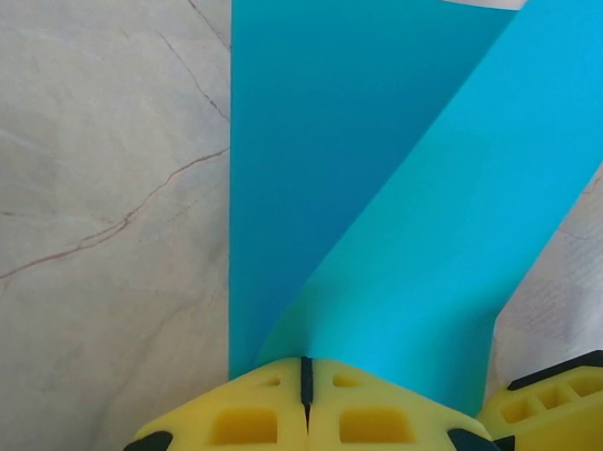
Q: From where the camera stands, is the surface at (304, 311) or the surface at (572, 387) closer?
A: the surface at (304, 311)
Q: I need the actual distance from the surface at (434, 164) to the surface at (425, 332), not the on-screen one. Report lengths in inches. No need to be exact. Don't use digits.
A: two inches
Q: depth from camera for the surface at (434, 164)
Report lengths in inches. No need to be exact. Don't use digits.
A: five inches
